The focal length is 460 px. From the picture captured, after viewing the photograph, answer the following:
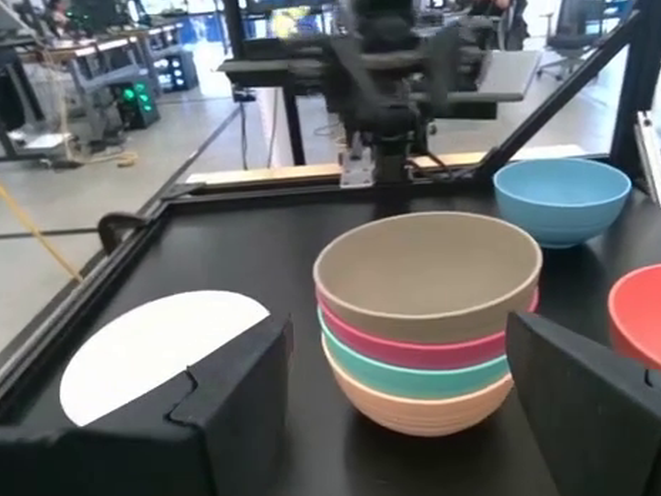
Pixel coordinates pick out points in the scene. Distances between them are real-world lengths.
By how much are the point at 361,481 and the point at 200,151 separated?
3560 mm

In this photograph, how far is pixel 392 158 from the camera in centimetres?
70.9

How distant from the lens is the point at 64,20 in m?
3.797

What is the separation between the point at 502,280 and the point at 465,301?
0.036 meters

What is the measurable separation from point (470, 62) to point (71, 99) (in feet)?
13.698

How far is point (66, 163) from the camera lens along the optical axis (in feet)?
12.021

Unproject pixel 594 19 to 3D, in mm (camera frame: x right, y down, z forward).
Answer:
(2285, -1978, 3832)

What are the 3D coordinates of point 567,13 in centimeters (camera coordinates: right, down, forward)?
(205.7, -203.3, 386.2)

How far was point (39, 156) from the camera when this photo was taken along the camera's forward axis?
3.597 m

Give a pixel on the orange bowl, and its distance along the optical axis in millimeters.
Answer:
(420, 408), 268 millimeters

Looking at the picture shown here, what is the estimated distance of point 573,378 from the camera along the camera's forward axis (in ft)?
0.251

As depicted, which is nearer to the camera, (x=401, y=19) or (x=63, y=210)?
(x=401, y=19)

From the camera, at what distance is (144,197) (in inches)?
118.46

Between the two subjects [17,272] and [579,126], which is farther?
[579,126]

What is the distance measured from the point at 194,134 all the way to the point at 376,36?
3987 millimetres

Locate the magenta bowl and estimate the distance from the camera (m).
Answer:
[422,355], 0.251 m

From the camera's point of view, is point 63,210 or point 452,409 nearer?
point 452,409

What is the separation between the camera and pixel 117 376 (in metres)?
0.367

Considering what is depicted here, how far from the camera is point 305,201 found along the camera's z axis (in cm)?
72.0
